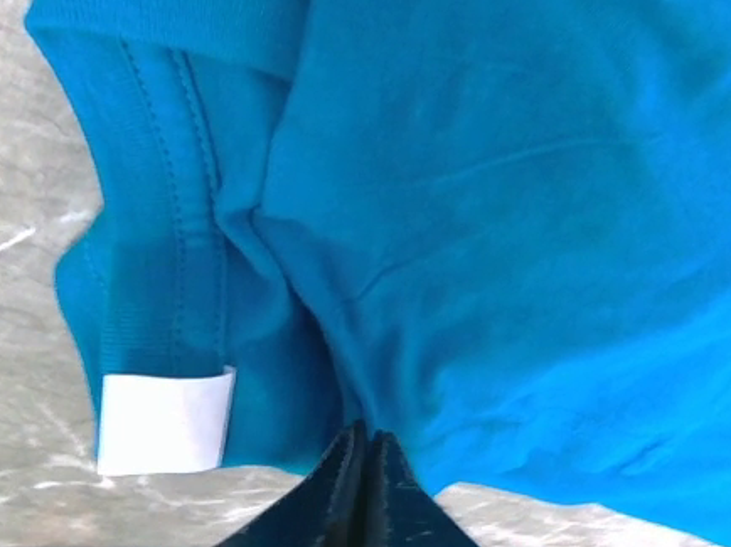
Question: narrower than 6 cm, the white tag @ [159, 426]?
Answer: Yes

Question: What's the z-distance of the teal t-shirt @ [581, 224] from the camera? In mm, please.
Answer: Roughly 159 mm

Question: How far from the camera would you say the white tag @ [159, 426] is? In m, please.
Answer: Roughly 0.154 m

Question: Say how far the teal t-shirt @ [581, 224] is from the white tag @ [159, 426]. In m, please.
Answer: Roughly 0.112 m

